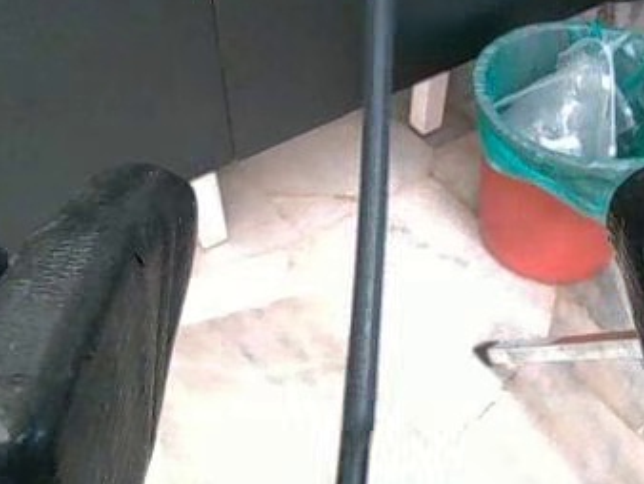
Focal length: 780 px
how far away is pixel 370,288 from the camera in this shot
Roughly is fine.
9 inches
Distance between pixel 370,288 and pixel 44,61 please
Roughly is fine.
22 inches
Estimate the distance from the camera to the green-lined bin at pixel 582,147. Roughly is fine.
36 inches
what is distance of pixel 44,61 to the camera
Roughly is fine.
27 inches
